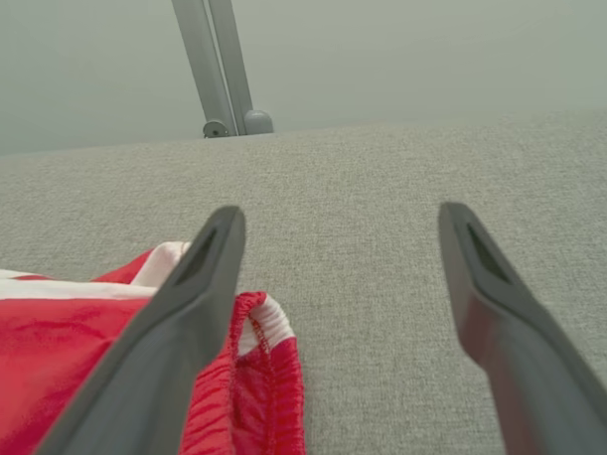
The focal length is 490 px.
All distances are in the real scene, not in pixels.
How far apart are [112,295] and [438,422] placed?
14.2 cm

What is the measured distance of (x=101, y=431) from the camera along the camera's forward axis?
0.210 ft

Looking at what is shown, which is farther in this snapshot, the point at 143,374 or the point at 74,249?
the point at 74,249

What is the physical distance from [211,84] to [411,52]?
0.28m

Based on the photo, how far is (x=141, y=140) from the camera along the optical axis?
736 mm

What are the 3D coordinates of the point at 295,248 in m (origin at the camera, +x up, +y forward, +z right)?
(-0.012, 0.269, -0.004)

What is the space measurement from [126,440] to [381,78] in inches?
25.69

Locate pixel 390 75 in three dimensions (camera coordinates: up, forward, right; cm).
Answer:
(21.0, 65.5, 12.1)

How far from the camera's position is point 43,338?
0.696 ft

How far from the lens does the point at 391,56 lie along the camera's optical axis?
63.8 cm

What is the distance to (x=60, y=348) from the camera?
0.676ft

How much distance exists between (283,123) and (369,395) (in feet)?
1.86

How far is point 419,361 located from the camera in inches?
8.11

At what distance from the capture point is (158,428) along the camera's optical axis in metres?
0.07

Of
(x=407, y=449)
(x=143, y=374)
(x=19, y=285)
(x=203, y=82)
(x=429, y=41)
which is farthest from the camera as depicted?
(x=203, y=82)

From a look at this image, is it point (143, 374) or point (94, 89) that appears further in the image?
point (94, 89)

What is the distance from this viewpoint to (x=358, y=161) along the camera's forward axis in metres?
0.34

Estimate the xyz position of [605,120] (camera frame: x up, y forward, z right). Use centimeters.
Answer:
(8.0, 35.5, 22.9)

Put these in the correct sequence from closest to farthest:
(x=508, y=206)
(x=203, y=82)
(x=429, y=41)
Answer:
(x=508, y=206) < (x=429, y=41) < (x=203, y=82)

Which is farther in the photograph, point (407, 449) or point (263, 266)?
point (263, 266)

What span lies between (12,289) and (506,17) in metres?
0.61

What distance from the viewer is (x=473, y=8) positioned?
58.9 centimetres

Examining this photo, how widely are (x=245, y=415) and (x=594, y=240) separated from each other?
0.630 ft
